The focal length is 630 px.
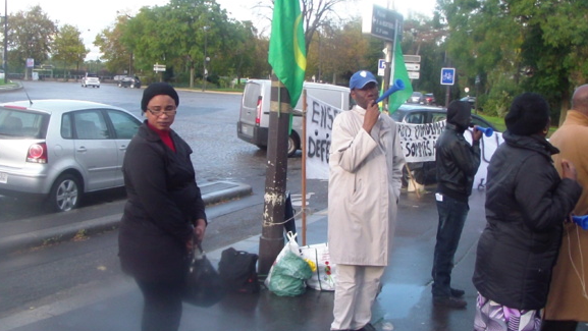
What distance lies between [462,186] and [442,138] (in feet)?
1.41

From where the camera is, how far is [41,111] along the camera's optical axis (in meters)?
8.57

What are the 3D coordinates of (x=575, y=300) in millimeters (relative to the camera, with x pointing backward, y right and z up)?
(-3707, 1650, -795)

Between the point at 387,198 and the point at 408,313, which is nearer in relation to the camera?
the point at 387,198

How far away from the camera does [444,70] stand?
71.0 ft

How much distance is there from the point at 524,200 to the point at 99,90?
2153 inches

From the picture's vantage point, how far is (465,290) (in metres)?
5.84

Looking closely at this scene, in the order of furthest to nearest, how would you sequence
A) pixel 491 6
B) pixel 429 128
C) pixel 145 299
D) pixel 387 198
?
pixel 491 6 → pixel 429 128 → pixel 387 198 → pixel 145 299

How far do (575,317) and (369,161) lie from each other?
1.52 m

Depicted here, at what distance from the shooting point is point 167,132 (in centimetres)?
335

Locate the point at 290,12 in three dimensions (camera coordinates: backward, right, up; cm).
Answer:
(-555, -3, 134)

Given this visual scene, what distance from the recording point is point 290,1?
217 inches

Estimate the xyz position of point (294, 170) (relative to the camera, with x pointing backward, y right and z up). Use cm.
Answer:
(-1436, 0, -12)

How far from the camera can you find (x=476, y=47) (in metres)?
31.8

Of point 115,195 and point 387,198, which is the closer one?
point 387,198

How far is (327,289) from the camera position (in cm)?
555

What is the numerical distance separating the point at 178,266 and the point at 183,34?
258ft

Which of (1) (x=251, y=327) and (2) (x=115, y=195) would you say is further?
(2) (x=115, y=195)

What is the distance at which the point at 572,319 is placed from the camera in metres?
3.72

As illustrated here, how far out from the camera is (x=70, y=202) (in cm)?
870

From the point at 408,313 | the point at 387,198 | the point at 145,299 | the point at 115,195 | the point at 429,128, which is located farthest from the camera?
the point at 429,128

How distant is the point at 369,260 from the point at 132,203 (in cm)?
165

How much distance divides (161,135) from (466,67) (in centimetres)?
3312
